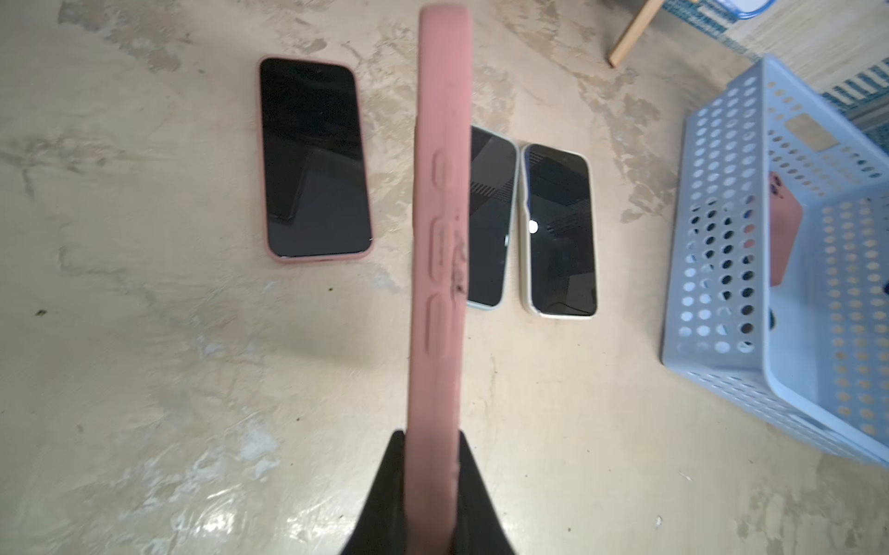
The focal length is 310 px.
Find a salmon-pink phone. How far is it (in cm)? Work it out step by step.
Location: (310, 132)
Edges: (309, 60), (320, 259)
Apparent size = √((320 - 309)² + (259 - 60)²) = 199 px
Actual size ≈ 14.8 cm
Distance = focal length × actual size / apparent size = 310 × 14.8 / 199 = 23.1 cm
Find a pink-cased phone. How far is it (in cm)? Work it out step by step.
Location: (442, 135)
Edges: (413, 279), (467, 280)
Apparent size = √((467 - 413)² + (280 - 279)²) = 54 px
Actual size ≈ 1.1 cm
Distance = focal length × actual size / apparent size = 310 × 1.1 / 54 = 6.3 cm
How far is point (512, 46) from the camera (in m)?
0.321
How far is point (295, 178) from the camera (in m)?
0.211
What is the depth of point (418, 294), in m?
0.063
